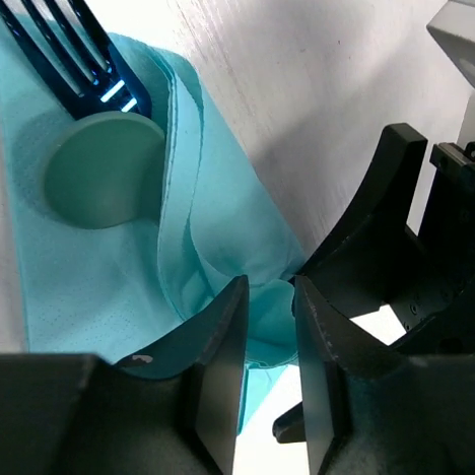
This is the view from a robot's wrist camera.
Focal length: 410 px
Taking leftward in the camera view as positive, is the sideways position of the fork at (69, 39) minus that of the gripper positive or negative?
positive
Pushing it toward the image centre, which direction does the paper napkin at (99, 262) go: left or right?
right
